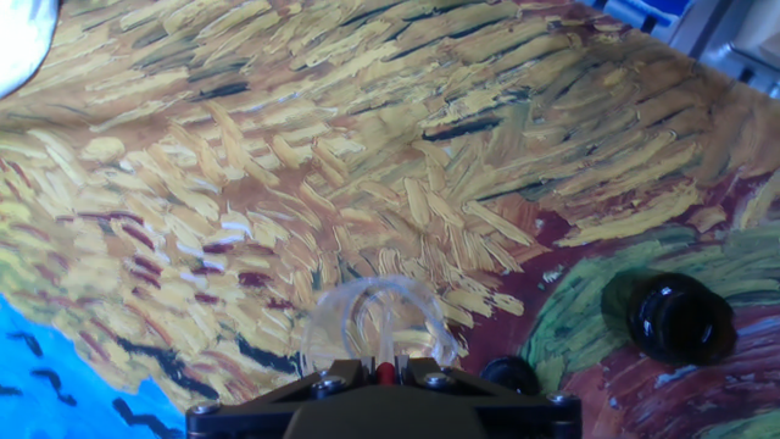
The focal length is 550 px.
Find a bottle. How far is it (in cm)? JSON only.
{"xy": [678, 320], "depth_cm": 31.1}
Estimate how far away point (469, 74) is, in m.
0.429
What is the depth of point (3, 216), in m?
0.468
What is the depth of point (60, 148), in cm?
46.4
